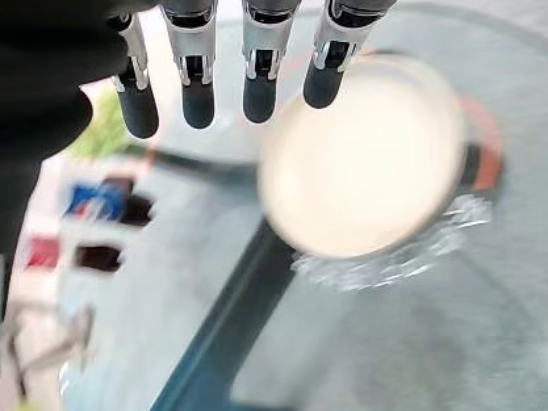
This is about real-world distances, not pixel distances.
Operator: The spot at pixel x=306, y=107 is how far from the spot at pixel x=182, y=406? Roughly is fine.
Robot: approximately 43 centimetres
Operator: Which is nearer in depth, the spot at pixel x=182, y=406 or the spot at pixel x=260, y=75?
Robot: the spot at pixel x=260, y=75
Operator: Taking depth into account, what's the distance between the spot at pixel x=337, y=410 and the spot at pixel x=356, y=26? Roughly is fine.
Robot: approximately 80 centimetres
